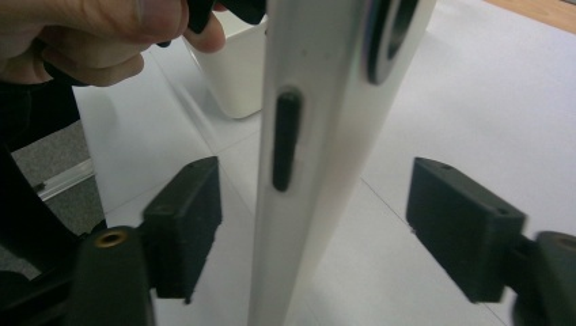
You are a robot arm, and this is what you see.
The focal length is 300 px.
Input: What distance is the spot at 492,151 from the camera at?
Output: 24.6cm.
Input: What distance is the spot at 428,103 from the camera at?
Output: 28.6cm.
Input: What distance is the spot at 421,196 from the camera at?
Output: 9.2cm.
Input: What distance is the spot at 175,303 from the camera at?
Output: 20.6cm.
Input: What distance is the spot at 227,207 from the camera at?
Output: 24.6cm.
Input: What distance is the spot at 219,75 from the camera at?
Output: 25.0cm.
